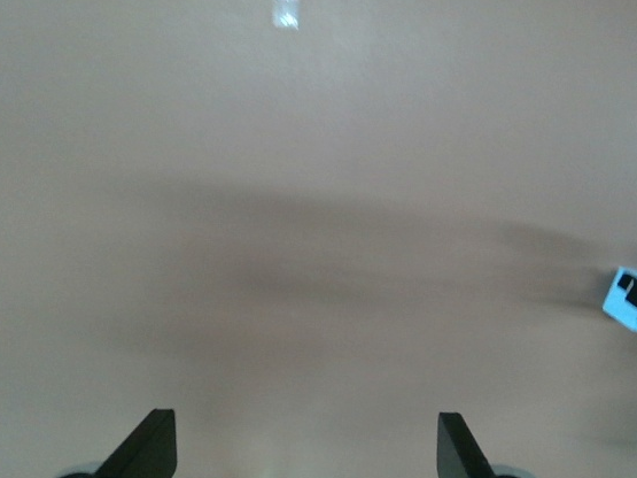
<question>the surface at x=289, y=446 further from lens than the surface at x=567, y=110
Write 1 for yes and 0 for no.</question>
<answer>1</answer>
<question>the surface at x=59, y=411 further from lens than the surface at x=536, y=102
Write 1 for yes and 0 for no.</question>
<answer>1</answer>
<question>Work out how far the surface at x=441, y=329 is from the camera's viewpoint. I need it in inches. Reply in plain English.</question>
<answer>The distance between the lens and the surface at x=441, y=329 is 23.0 inches.</answer>
<question>Let me check the distance from the surface at x=289, y=446 to the surface at x=59, y=411. I need it in inches. Reply in plain English.</question>
<answer>As the crow flies, the surface at x=289, y=446 to the surface at x=59, y=411 is 13.0 inches.</answer>
<question>How far is the surface at x=209, y=279 from where the picture was taken? I need it in inches. Reply in plain English.</question>
<answer>In camera coordinates, the surface at x=209, y=279 has a depth of 22.4 inches.</answer>
<question>At what distance from the camera does the surface at x=538, y=309 appear? I need it in inches. Reply in plain English.</question>
<answer>The surface at x=538, y=309 has a depth from the camera of 22.6 inches.</answer>
